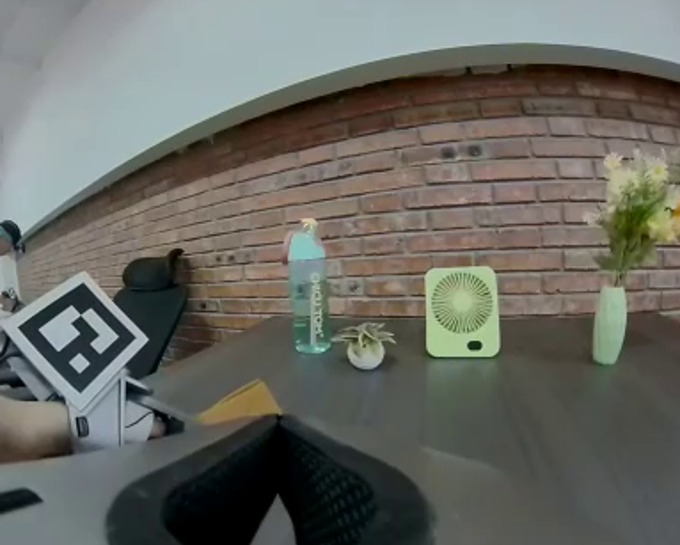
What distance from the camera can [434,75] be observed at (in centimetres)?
67.1

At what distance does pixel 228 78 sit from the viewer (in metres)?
0.690

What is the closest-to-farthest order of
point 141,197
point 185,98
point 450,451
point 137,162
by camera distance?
point 450,451 → point 185,98 → point 137,162 → point 141,197

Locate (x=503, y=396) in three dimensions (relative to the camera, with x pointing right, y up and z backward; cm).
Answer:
(22.9, -16.4, -32.9)

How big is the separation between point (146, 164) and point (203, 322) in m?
0.736

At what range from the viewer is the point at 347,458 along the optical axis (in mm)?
72

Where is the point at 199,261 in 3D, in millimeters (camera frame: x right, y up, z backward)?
(-540, 47, -944)

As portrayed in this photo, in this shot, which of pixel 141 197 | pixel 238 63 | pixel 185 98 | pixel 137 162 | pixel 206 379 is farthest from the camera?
pixel 141 197

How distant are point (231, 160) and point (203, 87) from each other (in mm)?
269

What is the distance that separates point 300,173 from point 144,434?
0.798 m

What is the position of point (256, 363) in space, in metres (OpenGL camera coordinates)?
(-0.159, -0.177, -0.484)

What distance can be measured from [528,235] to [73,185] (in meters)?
1.985

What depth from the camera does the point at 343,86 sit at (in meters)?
0.687

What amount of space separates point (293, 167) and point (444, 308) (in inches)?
23.94

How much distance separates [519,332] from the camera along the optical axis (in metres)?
0.554

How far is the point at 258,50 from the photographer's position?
2.152 feet

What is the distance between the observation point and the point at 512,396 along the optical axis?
1.068 ft

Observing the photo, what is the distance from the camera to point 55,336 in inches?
3.60

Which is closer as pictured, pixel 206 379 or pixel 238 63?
pixel 206 379

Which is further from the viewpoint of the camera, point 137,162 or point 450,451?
point 137,162

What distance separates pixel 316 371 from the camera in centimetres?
44.6

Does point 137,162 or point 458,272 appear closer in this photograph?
point 458,272

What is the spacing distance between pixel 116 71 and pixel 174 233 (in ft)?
2.937
